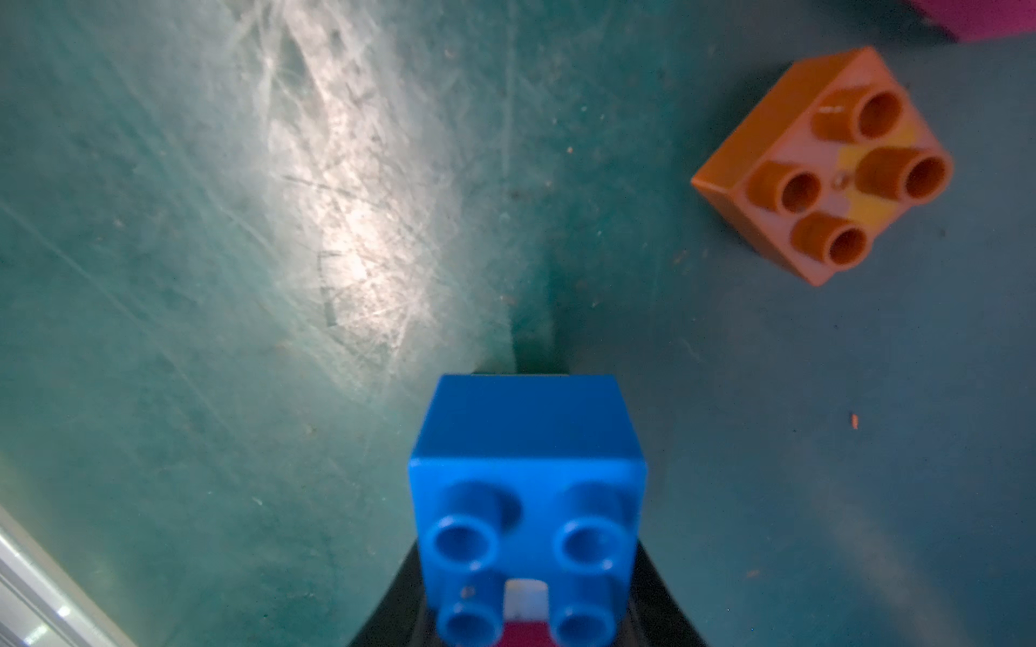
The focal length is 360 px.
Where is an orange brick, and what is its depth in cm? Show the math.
Position in the image: (832, 158)
Edges: (765, 96), (882, 231)
Size in the image = √((882 - 765)² + (231 - 96)²) = 179 px
Physical size ≈ 3.6 cm
Distance from the camera = focal length × physical size / size in the image = 360 × 3.6 / 179 = 7.2 cm
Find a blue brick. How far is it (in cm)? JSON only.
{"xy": [526, 459], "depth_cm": 6.2}
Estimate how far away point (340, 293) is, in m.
0.10
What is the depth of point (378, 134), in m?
0.09
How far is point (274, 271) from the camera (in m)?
0.10
